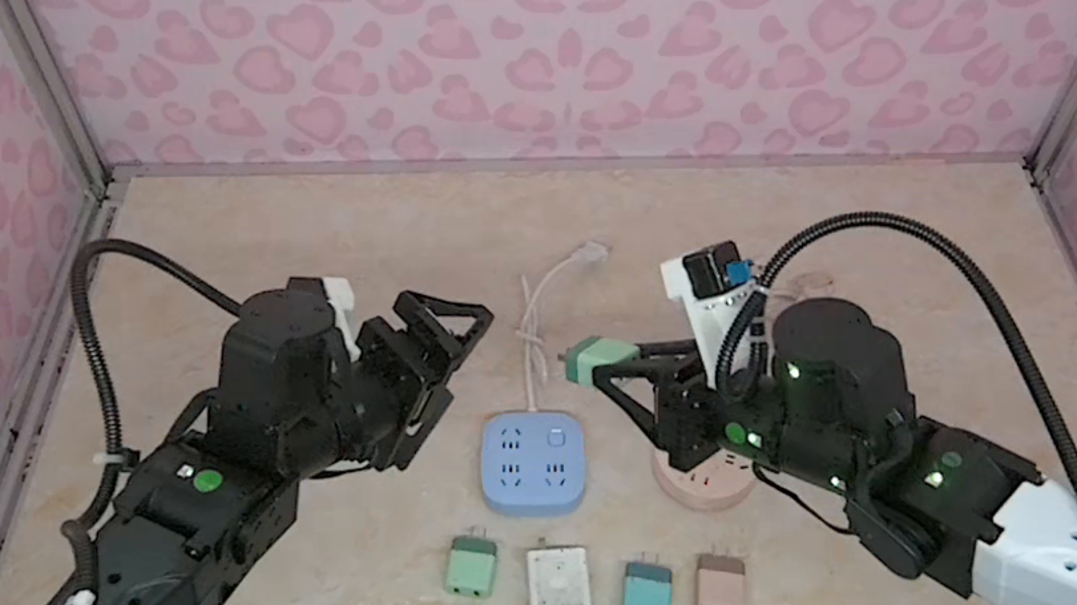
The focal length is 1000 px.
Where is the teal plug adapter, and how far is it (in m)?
(646, 596), 0.872 m
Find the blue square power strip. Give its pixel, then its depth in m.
(536, 464), 0.939 m
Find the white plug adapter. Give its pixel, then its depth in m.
(561, 584), 0.871 m
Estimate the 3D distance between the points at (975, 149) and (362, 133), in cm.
77.3
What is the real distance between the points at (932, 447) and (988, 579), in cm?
9.0
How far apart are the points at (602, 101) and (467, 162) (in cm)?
19.2
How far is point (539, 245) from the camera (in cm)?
115.0
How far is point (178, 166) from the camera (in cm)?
126.3
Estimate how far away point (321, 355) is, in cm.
58.1
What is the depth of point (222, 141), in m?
1.245
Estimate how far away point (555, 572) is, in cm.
87.3
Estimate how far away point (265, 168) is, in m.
1.265
